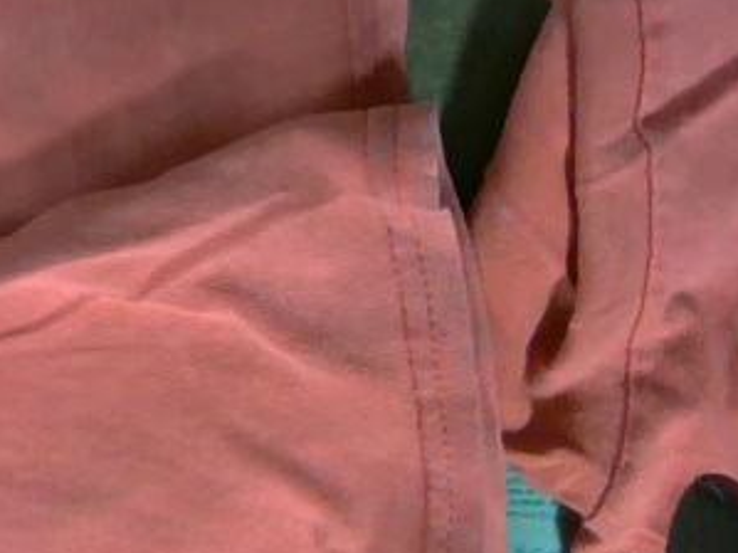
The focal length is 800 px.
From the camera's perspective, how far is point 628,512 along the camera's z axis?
0.193 m

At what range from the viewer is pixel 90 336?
7.67 inches

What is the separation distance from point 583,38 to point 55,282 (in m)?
0.128

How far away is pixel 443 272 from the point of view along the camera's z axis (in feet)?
0.568

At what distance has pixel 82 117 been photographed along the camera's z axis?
0.605 ft

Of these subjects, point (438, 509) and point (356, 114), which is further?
point (438, 509)

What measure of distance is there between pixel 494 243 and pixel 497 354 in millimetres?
27

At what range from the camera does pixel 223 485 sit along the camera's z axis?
0.658 feet

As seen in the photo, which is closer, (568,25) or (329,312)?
(568,25)

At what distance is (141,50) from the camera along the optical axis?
0.181 m

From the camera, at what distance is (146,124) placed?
18.5 cm

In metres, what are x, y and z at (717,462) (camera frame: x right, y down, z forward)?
(0.080, 0.043, 0.194)

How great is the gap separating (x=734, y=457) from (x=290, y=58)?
138 millimetres

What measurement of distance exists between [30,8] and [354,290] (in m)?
0.101

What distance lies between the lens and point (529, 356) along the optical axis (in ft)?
0.608

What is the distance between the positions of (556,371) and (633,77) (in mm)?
67

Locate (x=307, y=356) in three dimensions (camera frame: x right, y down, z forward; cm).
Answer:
(-1.5, 1.9, 18.9)

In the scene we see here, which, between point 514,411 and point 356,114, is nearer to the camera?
point 356,114

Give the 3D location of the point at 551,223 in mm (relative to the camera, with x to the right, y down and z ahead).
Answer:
(38, -11, 170)

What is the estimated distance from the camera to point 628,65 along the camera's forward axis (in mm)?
159

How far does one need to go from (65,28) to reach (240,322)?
8.1 centimetres
